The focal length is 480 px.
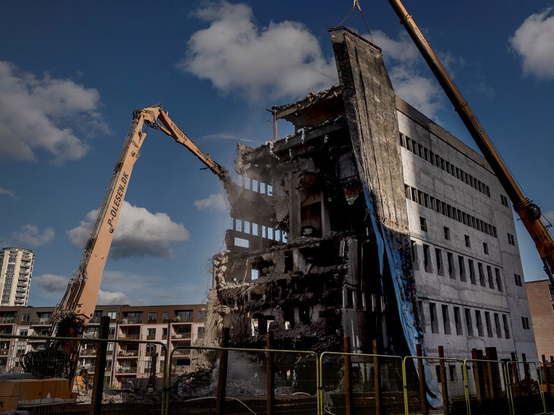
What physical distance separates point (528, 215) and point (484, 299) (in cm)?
1154

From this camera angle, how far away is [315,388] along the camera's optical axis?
11.0 metres

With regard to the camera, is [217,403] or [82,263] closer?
[217,403]

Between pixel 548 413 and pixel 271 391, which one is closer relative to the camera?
pixel 271 391

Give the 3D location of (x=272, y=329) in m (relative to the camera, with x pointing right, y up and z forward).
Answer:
(-0.28, -7.67, 30.66)

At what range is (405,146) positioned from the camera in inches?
1342

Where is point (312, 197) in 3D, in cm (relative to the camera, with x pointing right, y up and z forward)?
(268, 79, 3643)

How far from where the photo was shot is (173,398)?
856 inches

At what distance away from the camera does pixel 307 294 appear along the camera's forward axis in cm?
3027

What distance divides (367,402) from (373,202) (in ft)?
43.3

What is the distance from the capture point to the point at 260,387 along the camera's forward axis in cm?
2573

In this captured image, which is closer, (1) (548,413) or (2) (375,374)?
(2) (375,374)

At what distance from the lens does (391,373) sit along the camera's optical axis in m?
20.2

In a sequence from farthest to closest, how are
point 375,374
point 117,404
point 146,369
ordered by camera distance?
point 117,404 > point 375,374 > point 146,369

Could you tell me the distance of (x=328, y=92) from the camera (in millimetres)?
36344

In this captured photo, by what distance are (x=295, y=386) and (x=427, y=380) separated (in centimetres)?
1487

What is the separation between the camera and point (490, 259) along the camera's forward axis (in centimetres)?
4021

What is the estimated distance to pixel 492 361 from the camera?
578 inches

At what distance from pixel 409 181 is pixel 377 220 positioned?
6548 mm

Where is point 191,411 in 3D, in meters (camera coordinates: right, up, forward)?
(-2.50, -6.00, 14.42)

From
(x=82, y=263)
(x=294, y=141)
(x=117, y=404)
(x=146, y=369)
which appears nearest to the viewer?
(x=146, y=369)

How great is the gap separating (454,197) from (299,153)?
13130mm

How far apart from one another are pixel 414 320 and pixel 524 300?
22.1 meters
